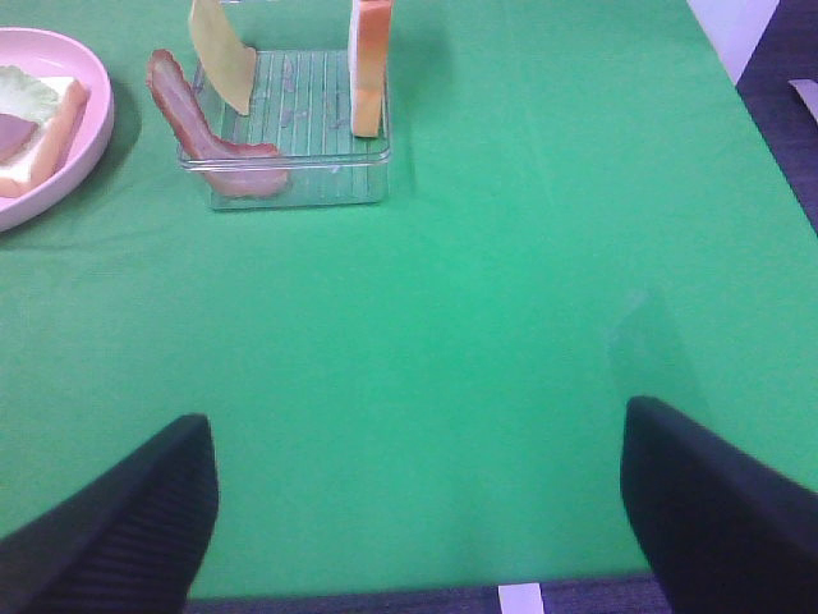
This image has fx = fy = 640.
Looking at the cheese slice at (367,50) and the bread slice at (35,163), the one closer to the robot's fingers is the cheese slice.
